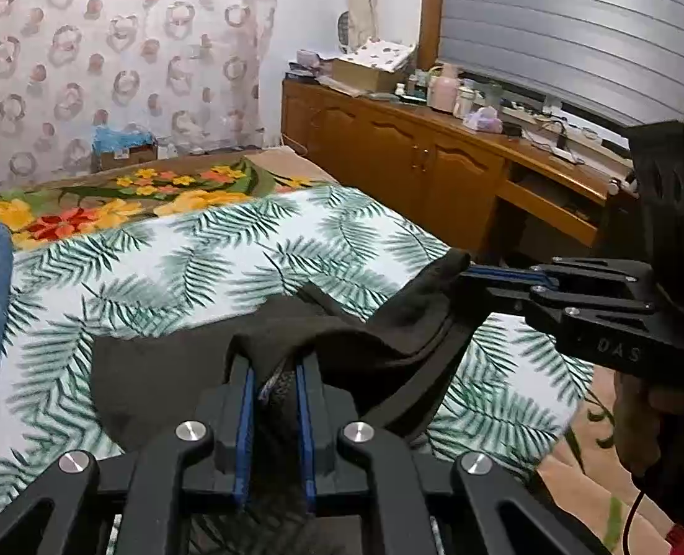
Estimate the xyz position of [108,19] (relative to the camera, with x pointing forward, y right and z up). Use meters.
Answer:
(1.253, -1.045, 1.236)

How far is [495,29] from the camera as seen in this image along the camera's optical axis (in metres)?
1.40

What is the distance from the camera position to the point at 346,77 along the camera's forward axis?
170.9cm

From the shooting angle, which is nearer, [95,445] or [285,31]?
[95,445]

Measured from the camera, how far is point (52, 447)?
0.567 ft

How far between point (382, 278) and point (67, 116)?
72.17 inches

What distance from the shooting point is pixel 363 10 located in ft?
5.61

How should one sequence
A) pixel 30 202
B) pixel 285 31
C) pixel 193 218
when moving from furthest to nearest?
pixel 285 31
pixel 30 202
pixel 193 218

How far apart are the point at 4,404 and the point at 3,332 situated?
0.08 metres

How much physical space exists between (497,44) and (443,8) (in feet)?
1.17

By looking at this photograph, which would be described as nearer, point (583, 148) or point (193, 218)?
point (193, 218)

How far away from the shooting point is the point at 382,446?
74 mm

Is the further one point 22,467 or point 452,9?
point 452,9

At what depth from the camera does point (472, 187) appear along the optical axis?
1349 mm

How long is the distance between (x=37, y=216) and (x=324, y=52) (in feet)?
5.82

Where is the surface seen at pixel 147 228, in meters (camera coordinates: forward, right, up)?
(0.397, -0.220, 0.056)

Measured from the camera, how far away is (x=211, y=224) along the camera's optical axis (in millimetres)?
425

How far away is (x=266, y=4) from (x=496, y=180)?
59.61 inches

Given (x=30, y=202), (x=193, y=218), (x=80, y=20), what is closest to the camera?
(x=193, y=218)

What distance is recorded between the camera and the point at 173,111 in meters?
1.71

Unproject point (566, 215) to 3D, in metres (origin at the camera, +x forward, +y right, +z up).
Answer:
(1.088, 0.742, 0.189)

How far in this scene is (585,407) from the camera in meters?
0.28

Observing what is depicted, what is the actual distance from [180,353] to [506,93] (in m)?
1.76
